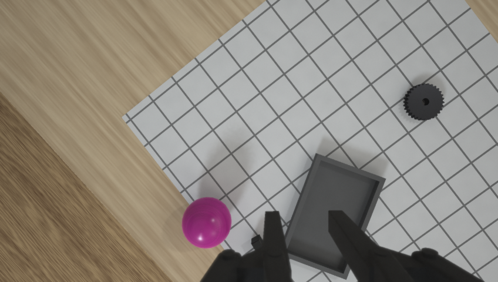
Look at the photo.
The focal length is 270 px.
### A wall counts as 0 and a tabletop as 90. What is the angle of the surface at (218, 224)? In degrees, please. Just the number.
52

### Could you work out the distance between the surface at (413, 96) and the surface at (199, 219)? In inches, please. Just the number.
11.1

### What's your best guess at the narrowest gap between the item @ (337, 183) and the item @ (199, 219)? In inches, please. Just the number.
2.7

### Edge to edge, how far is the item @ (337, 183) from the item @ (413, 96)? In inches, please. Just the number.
3.1

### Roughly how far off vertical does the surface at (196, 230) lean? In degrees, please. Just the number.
78

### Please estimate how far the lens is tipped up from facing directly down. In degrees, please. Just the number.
3

